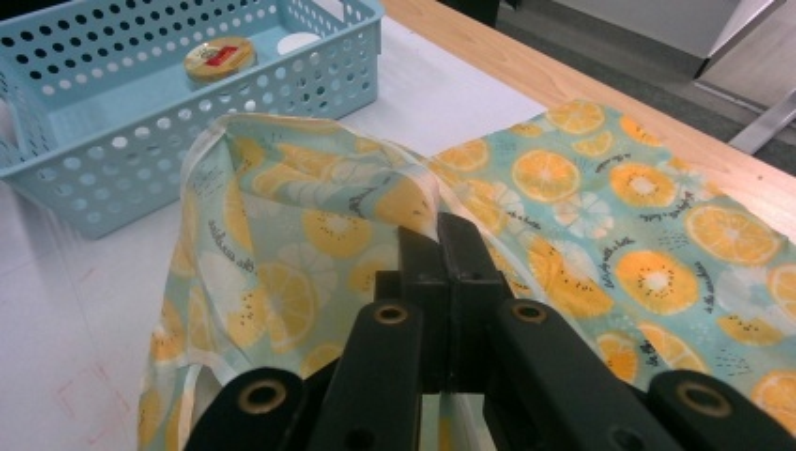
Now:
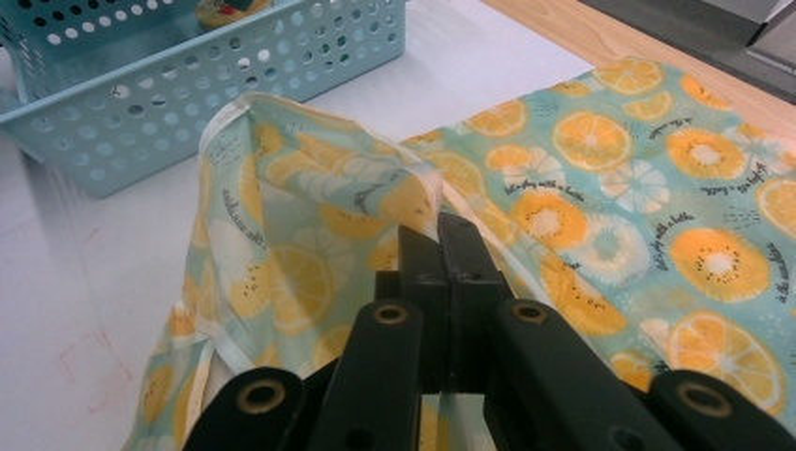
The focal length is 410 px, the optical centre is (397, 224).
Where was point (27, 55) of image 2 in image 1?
[23, 107]
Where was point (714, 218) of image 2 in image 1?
[651, 242]
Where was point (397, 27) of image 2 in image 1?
[370, 77]
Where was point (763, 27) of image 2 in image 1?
[706, 62]
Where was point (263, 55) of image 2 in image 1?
[250, 105]
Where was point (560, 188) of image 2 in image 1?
[520, 218]
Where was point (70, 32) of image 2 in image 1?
[63, 84]
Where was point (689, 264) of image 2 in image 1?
[632, 282]
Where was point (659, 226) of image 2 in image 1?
[606, 250]
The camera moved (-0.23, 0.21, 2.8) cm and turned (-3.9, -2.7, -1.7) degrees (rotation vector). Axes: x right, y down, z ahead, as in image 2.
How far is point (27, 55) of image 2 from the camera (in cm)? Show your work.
In image 1: (23, 107)
Lens distortion: small
With the camera's turn undone = (23, 107) rotated by (3.9, 2.7, 1.7) degrees = (53, 71)
Disparity in x = 53 - 27 = 26 px
Pixels from centre = 53 - 397 = -344 px
Depth = (focal length * move right - pixels from centre * move ahead) / disparity = (410 * (-0.23) - (-344) * 2.8) / 26 = (-94.3 - (-963.2)) / 26 = 868.9 / 26 = 33.4 cm
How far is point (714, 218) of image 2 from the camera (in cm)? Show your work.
In image 1: (651, 242)
Lens distortion: small
With the camera's turn undone = (651, 242) rotated by (3.9, 2.7, 1.7) degrees = (678, 222)
Disparity in x = 678 - 714 = -36 px
Pixels from centre = 678 - 397 = 281 px
Depth = (focal length * move right - pixels from centre * move ahead) / disparity = (410 * (-0.23) - 281 * 2.8) / (-36) = (-94.3 - 786.8) / (-36) = -881.1 / (-36) = 24.5 cm
